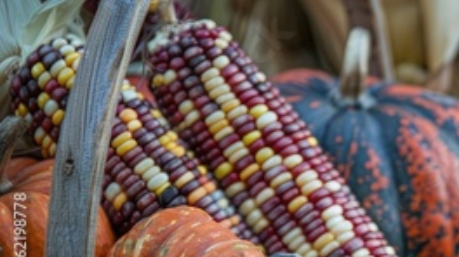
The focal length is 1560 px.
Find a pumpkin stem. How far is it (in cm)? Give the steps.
Pixel: (355, 65)
Opposite edges: (350, 101), (360, 28)
Apparent size = √((360 − 350)² + (101 − 28)²) = 74 px
Physical size ≈ 3.9 cm
Depth = focal length × physical size / apparent size = 1560 × 3.9 / 74 = 82.2 cm
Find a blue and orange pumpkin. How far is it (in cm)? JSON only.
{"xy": [412, 171], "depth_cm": 79.4}
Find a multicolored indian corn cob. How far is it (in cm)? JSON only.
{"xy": [275, 171], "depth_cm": 73.2}
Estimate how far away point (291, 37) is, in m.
1.03
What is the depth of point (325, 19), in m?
1.01
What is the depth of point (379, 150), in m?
0.80
